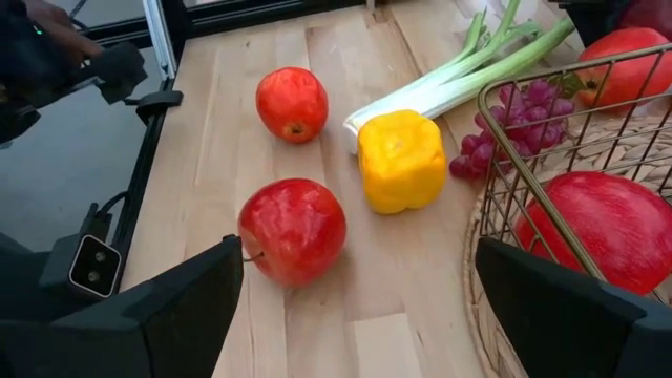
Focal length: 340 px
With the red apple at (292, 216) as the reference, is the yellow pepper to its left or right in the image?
right

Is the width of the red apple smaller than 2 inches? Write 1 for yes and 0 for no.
0

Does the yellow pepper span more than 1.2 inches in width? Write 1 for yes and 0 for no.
1

